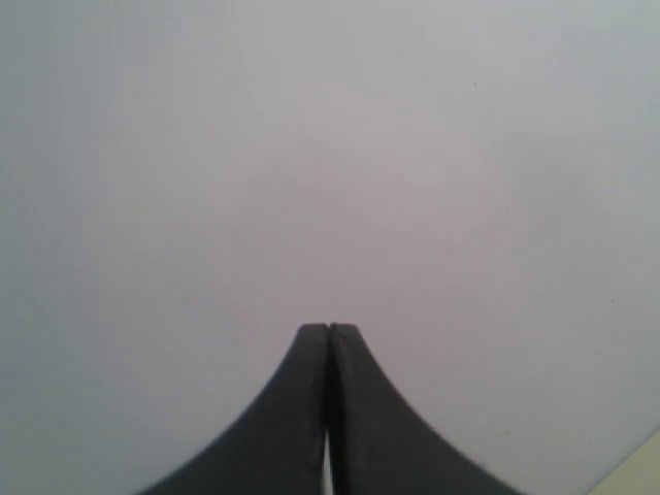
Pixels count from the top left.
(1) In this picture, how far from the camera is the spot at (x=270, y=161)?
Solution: 0.660 m.
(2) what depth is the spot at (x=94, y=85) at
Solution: 0.630 m.
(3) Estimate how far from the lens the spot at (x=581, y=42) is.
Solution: 0.730 m.
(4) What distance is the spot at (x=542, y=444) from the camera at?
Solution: 0.678 m.
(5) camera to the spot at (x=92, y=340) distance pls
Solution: 0.639 m.
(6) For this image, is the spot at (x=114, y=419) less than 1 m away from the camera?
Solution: Yes.
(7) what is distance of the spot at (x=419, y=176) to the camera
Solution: 0.690 m.
